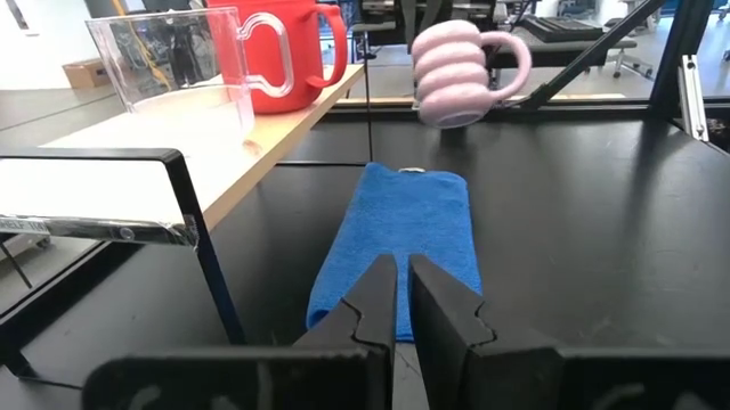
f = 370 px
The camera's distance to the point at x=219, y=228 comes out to 17.6 inches.
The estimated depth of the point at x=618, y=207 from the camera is 16.1 inches.
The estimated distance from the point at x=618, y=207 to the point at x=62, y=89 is 254.6 inches.
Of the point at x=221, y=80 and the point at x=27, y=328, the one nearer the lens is the point at x=221, y=80.
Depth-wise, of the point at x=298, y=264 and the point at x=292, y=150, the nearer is the point at x=298, y=264.
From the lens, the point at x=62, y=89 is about 192.7 inches away.
